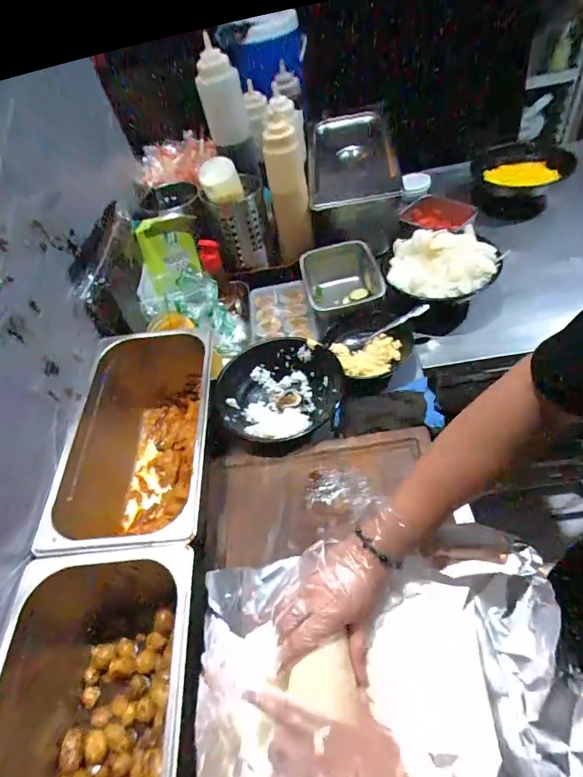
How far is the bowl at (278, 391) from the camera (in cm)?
66.6
